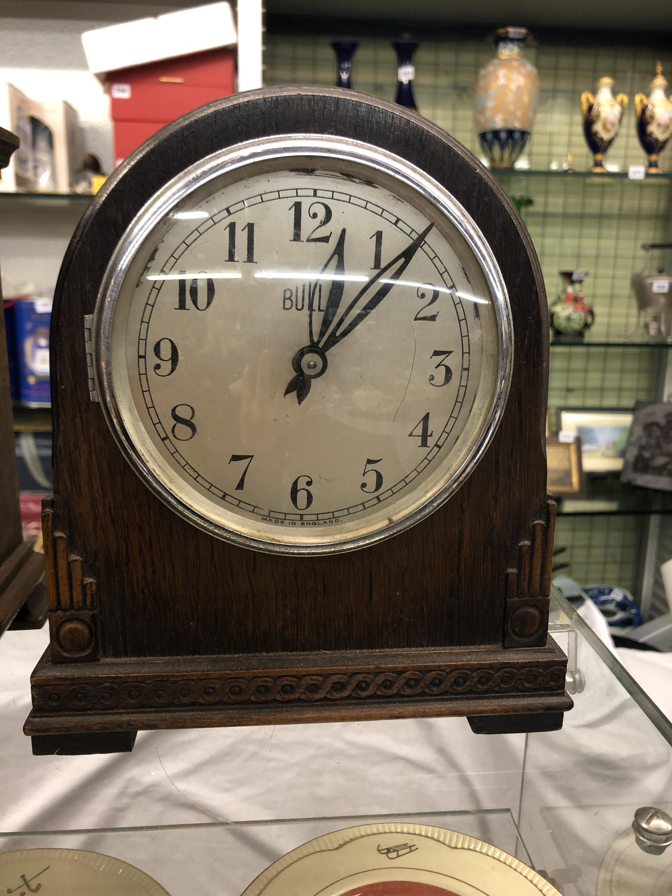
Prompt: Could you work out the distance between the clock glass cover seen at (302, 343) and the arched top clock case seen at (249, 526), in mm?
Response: Around 67 mm.

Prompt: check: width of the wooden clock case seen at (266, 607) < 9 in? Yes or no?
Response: yes

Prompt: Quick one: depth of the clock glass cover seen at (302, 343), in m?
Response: The depth is 0.318 m.

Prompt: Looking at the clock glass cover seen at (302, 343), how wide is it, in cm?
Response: The clock glass cover seen at (302, 343): about 14.3 cm.

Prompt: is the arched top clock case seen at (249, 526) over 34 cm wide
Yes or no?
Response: no

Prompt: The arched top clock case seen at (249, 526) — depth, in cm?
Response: Roughly 32.7 cm.

